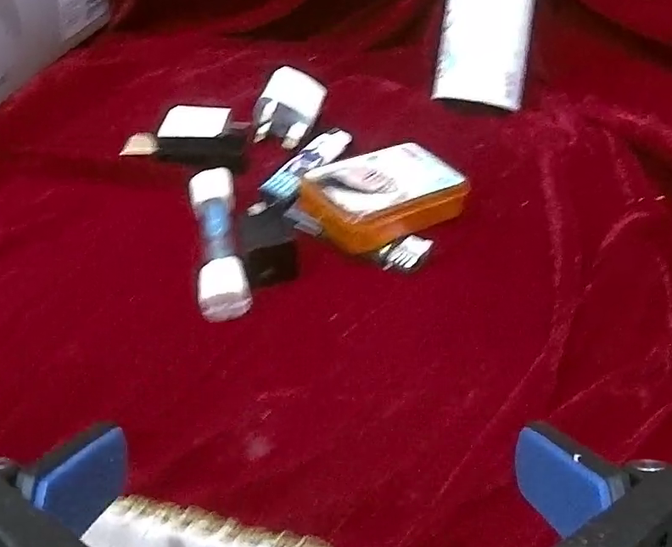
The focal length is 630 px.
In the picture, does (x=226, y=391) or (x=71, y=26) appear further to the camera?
(x=71, y=26)

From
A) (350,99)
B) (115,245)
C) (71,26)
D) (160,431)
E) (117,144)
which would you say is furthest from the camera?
(71,26)

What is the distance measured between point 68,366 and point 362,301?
0.481ft

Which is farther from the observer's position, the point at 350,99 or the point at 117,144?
the point at 350,99

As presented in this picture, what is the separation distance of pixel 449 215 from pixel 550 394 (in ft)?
0.416

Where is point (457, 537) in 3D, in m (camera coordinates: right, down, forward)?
(0.046, 0.098, 0.220)

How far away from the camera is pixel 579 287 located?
30.5 cm

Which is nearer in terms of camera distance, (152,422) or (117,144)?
(152,422)

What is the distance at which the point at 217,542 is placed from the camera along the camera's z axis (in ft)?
0.721

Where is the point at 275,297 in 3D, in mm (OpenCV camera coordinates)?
(-31, 12, 320)

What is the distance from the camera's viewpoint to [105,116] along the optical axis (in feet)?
1.408

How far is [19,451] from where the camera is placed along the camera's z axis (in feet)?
0.813

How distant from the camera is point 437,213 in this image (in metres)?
0.342

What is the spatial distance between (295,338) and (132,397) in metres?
0.082

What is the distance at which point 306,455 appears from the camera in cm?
24.8

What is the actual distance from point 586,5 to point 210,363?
36.4 cm

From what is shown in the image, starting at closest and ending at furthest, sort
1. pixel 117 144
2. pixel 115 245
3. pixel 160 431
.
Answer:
pixel 160 431, pixel 115 245, pixel 117 144

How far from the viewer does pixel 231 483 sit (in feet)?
0.792

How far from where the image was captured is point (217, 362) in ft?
0.939

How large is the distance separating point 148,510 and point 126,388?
5.9 centimetres

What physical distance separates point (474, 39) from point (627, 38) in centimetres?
11.3

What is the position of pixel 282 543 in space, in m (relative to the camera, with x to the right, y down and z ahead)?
(-0.020, 0.099, 0.219)

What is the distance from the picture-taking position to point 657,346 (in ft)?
0.909
